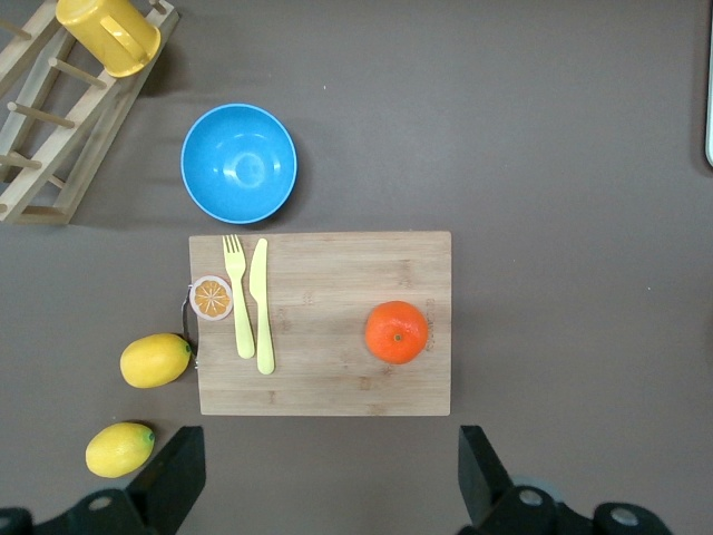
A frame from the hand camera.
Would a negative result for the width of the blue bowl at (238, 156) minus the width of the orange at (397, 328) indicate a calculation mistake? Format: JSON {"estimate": "yes"}
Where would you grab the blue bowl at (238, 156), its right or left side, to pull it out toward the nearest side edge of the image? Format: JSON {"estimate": "left"}
